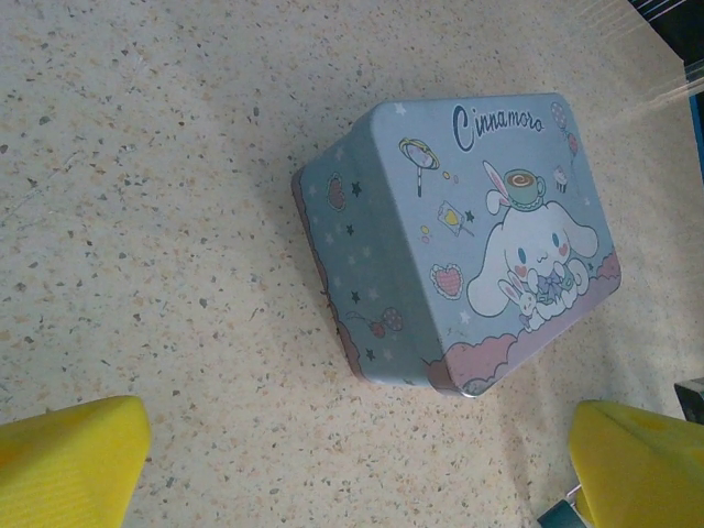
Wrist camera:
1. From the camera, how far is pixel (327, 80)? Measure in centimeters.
25.9 centimeters
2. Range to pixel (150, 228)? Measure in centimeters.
18.7 centimeters
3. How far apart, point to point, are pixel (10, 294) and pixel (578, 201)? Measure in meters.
0.283 meters
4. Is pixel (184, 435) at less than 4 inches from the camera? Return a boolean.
false
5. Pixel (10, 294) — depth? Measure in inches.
6.1 inches
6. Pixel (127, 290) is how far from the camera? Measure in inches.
7.0 inches
